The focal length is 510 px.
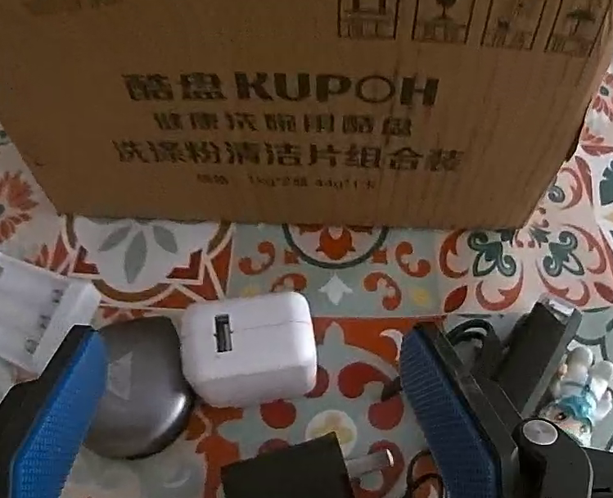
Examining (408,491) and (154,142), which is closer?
(408,491)

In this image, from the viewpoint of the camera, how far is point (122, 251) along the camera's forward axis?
229mm

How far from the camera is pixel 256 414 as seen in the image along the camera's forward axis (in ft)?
0.626

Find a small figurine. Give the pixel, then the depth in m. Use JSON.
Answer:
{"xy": [574, 390], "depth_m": 0.171}

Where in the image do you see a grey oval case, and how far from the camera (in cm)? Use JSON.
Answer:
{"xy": [137, 397], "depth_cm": 16.8}

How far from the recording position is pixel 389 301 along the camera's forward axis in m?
0.215

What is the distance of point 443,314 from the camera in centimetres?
21.0

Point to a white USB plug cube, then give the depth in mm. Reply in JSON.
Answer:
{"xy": [247, 345], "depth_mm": 160}

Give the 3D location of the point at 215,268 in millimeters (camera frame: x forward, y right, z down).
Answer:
(224, -40, 9)

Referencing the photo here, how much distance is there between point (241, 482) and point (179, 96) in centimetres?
13.0

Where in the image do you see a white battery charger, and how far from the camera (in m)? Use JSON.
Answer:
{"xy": [18, 295], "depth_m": 0.208}

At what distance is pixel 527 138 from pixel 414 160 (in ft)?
0.144

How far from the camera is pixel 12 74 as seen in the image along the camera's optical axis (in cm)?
14.9

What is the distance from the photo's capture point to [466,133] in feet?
0.555

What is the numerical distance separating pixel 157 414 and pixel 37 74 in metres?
0.127

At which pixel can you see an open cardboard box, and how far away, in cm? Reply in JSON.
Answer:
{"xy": [286, 29], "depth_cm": 13.4}

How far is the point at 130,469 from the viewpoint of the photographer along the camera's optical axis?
0.178 m

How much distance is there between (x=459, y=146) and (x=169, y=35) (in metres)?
0.108

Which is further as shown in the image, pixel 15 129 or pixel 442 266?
pixel 442 266

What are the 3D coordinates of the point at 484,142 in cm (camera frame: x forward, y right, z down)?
(17.3, 6.5, -3.7)

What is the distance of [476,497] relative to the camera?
0.242ft

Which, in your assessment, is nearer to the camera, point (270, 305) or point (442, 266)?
point (270, 305)
